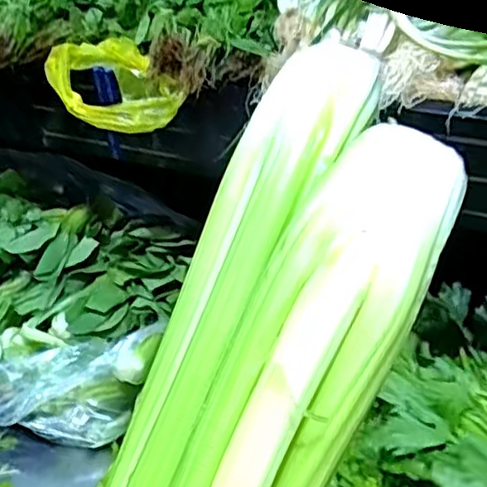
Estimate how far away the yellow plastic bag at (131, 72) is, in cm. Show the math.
Edge pixels: (52, 88), (183, 89)
Real span ≈ 13.8 cm
Apparent span = √((183 − 52)² + (89 − 88)²) = 131 px
Focal length ≈ 650 px
Distance = focal length × real span / apparent span = 650 × 13.8 / 131 = 68.5 cm
